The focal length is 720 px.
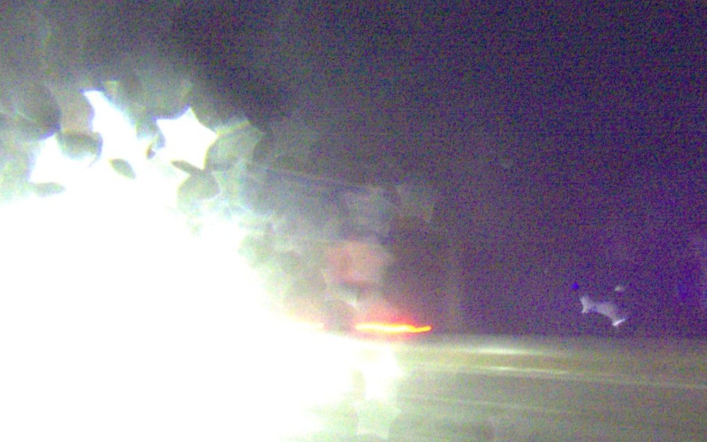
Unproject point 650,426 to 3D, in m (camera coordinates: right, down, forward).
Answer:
(3.63, 2.42, 8.36)

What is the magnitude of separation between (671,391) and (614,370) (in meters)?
2.26

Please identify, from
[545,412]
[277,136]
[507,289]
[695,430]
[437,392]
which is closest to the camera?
[277,136]

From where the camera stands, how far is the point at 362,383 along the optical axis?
13.8m

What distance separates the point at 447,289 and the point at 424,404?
129 feet

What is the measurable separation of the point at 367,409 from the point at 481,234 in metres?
8.55

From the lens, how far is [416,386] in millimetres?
13325

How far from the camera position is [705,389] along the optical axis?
12.1 m

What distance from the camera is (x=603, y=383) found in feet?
42.7

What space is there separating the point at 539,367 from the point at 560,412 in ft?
18.8

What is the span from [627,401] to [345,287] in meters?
31.1

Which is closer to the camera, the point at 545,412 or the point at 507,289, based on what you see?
the point at 545,412

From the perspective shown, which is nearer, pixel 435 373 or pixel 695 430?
pixel 695 430

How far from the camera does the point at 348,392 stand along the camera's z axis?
491 inches

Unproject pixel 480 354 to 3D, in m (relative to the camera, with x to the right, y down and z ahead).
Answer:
(3.00, 3.04, 16.54)

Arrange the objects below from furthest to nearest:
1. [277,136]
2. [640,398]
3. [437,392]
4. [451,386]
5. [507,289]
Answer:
[507,289] → [451,386] → [437,392] → [640,398] → [277,136]

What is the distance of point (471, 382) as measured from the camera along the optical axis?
13.8 meters

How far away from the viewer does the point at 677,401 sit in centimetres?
1045

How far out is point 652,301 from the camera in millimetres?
73904

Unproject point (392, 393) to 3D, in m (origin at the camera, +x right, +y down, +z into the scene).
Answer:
(0.69, 2.91, 12.32)

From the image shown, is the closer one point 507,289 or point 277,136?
point 277,136

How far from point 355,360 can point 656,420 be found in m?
11.4

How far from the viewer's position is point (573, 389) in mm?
12163
